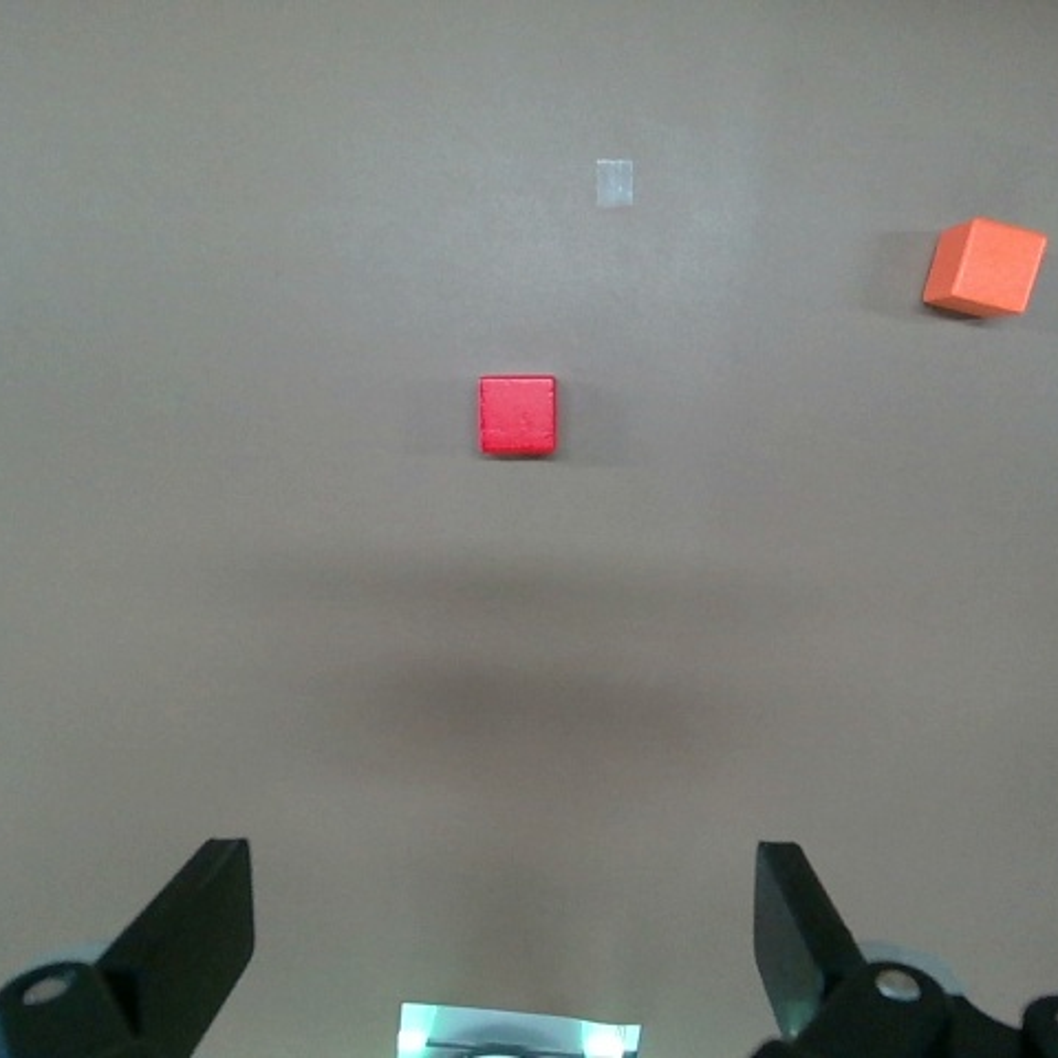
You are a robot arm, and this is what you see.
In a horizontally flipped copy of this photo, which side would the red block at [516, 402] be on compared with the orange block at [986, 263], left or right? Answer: right
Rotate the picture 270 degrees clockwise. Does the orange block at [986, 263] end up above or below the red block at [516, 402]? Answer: above
